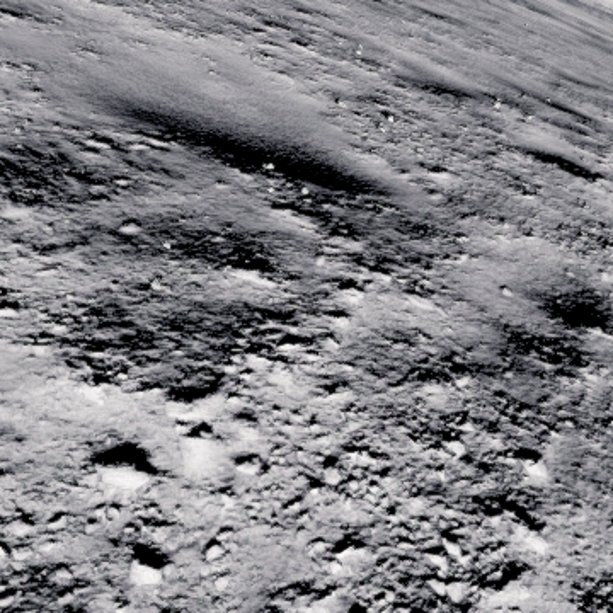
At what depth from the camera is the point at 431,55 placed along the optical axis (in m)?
4.96

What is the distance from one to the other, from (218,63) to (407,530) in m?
2.68

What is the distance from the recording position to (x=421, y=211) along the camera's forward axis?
2313 millimetres

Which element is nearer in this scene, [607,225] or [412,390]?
[412,390]

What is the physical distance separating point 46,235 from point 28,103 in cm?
79

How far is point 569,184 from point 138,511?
3.20 m

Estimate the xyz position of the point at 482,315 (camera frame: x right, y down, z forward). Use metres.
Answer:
(0.61, 0.03, 1.81)

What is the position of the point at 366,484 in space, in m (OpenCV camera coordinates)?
(0.14, 0.39, 1.21)

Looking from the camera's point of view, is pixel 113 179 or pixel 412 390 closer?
pixel 412 390

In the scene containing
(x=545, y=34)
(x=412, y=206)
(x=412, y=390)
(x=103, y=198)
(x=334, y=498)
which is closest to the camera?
(x=334, y=498)

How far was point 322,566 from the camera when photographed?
3.50 ft

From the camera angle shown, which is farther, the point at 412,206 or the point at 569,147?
the point at 569,147

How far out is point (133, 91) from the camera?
241cm

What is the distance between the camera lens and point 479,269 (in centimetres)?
206

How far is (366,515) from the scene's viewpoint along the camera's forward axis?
1.16m

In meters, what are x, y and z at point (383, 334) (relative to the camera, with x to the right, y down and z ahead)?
(0.23, 0.08, 1.59)

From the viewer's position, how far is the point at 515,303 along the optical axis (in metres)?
1.93

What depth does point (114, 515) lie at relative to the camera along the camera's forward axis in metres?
1.07

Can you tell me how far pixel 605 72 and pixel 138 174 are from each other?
1016 centimetres

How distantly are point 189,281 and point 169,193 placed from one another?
445 millimetres

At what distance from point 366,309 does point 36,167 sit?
1110 mm

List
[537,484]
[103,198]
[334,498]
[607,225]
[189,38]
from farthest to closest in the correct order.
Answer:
[189,38] → [607,225] → [103,198] → [537,484] → [334,498]

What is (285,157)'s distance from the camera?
92.1 inches
